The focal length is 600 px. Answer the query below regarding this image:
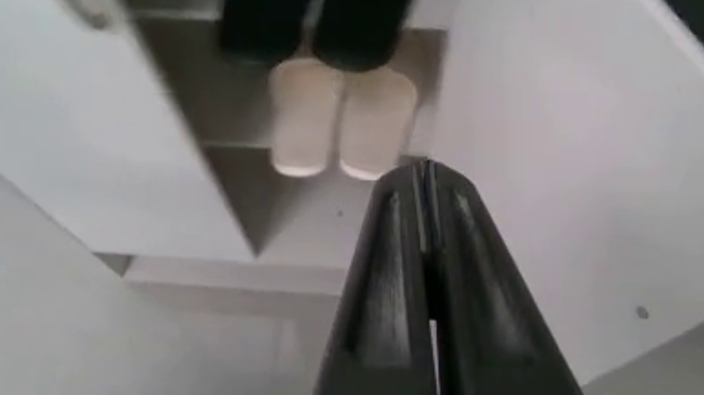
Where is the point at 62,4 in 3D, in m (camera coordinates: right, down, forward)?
(-0.220, -0.147, 0.471)

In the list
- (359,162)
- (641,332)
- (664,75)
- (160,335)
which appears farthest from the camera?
(160,335)

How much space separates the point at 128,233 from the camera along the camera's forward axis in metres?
0.902

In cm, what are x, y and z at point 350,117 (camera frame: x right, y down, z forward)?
(-0.1, -10.3, 77.9)

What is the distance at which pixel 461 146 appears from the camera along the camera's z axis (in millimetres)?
552

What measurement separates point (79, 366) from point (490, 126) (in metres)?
0.924

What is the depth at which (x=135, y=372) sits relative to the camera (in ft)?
3.509

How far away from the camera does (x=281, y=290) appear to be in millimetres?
1085

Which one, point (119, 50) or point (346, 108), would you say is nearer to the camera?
point (119, 50)

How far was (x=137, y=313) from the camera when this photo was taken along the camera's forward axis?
1.108m

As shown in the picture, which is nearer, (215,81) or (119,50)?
(119,50)

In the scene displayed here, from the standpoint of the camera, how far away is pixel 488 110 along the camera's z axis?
465 mm

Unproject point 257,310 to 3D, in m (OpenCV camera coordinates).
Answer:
(-0.171, 0.207, 1.095)

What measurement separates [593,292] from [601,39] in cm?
18.2

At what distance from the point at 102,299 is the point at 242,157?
0.389 meters

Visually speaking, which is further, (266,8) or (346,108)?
(346,108)

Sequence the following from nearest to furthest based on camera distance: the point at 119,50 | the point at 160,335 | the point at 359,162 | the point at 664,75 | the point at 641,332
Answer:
the point at 664,75, the point at 641,332, the point at 119,50, the point at 359,162, the point at 160,335

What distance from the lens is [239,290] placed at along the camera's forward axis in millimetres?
1110

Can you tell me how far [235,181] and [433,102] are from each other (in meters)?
0.377

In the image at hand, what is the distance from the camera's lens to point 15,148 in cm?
69.1

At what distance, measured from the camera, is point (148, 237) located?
91.3cm

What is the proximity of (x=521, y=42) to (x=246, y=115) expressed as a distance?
48.9 cm

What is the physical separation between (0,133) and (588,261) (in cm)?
61.3
